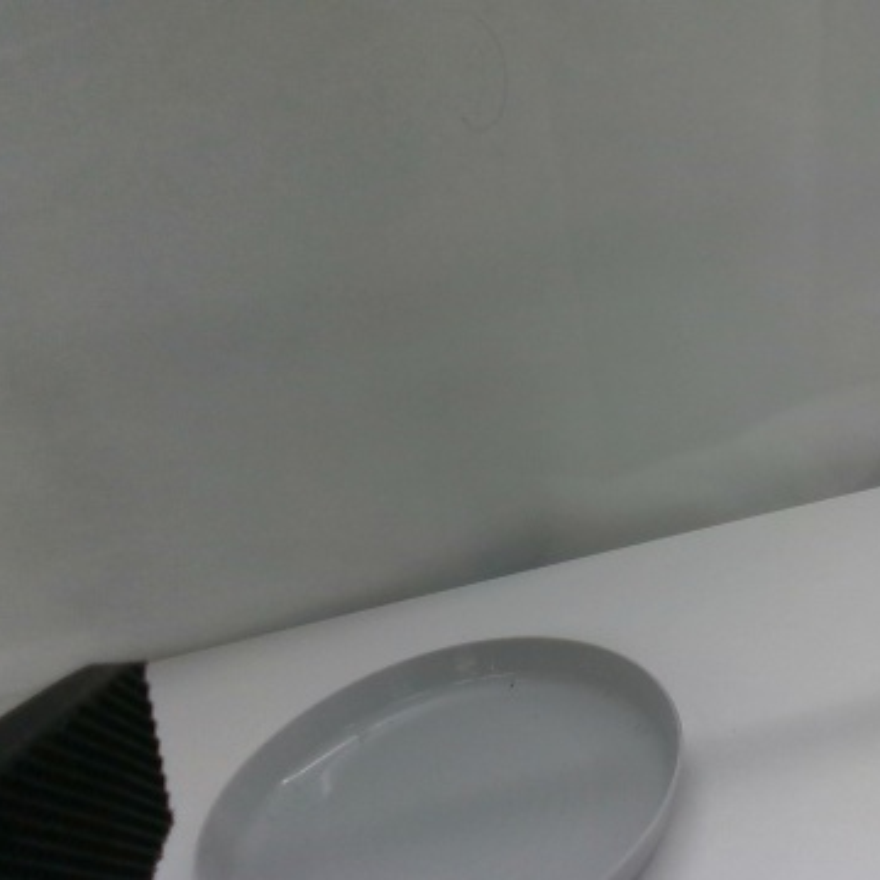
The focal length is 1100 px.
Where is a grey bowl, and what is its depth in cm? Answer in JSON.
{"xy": [448, 759], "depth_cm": 46.1}
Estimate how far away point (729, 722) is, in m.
0.446
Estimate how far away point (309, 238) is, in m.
0.557
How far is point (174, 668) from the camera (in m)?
0.611
